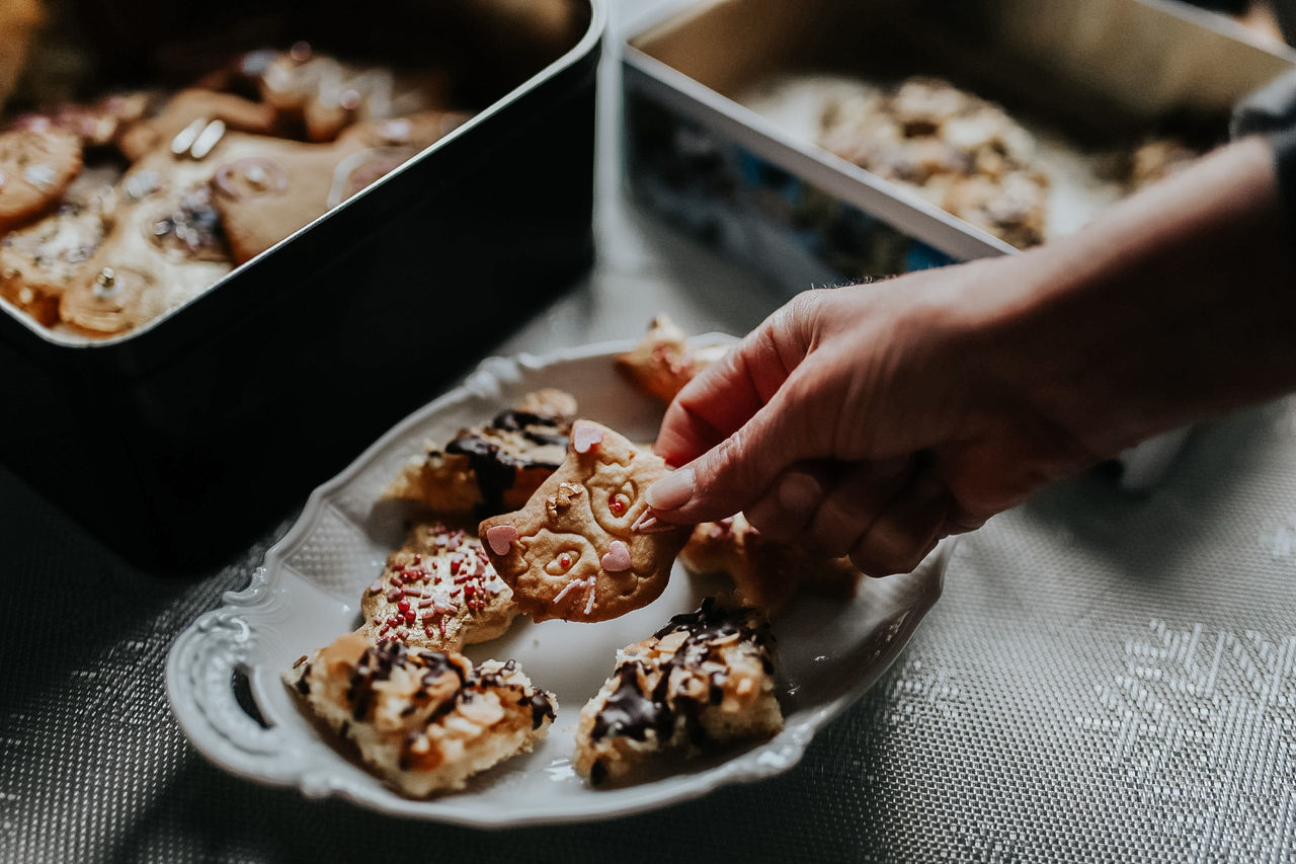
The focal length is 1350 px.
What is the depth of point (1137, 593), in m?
0.48
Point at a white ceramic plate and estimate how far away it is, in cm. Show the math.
Pixel: (549, 647)
Endpoints: (172, 647), (917, 622)
Size in the image = sqrt((917 - 172)^2 + (647 - 622)^2) = 745 px
True size: about 23.2 cm
Depth = focal length * true size / size in the image = 1350 * 23.2 / 745 = 42.0 cm
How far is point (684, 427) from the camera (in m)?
0.46
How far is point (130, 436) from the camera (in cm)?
41.3
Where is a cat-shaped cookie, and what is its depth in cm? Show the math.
Pixel: (586, 535)
Endpoints: (529, 613), (648, 452)
Size in the image = sqrt((648 - 529)^2 + (613 - 452)^2) = 200 px
True size: about 6.2 cm
Depth = focal length * true size / size in the image = 1350 * 6.2 / 200 = 41.9 cm
